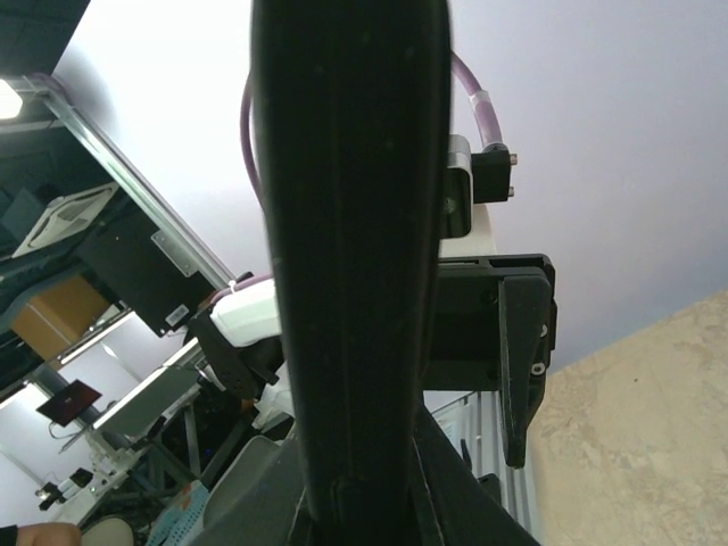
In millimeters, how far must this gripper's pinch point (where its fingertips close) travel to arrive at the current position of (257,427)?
1497

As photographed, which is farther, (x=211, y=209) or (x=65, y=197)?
(x=65, y=197)

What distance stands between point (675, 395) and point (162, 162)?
0.852m

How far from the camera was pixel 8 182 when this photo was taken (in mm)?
3548

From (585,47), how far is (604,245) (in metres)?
0.282

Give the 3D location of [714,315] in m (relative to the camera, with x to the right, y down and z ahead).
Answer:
(0.466, 0.060, 0.585)

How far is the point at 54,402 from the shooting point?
3.004 meters

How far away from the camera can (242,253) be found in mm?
834

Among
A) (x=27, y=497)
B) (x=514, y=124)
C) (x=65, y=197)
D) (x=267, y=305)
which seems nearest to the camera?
(x=267, y=305)

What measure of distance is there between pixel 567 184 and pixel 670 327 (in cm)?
24.8

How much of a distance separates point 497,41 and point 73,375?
12.913 feet

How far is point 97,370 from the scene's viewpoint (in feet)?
11.702

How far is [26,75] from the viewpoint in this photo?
75.1 cm

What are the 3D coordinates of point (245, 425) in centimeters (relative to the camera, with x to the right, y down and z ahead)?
(-94.0, 122.7, 350.4)

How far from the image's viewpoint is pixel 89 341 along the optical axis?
3.596m

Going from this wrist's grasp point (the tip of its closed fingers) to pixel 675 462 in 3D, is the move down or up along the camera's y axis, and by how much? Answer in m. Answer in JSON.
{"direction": "down", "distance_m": 0.169}

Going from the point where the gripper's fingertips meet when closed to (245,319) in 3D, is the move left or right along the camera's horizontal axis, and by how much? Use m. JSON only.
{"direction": "left", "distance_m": 0.124}

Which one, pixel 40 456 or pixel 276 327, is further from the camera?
pixel 40 456

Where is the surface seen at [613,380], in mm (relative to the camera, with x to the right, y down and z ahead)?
(348, 153, 616)

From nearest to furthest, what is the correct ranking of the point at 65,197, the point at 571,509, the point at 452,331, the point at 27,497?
the point at 452,331
the point at 571,509
the point at 27,497
the point at 65,197

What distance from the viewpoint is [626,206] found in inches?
25.39

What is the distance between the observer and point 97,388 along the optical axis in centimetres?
349.5

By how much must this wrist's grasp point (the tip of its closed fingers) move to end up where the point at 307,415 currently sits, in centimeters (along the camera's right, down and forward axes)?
(-0.8, -1.5, -3.9)

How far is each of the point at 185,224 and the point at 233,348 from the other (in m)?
0.424

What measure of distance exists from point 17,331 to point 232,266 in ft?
13.176

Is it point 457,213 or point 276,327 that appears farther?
point 276,327

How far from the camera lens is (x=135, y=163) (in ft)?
2.636
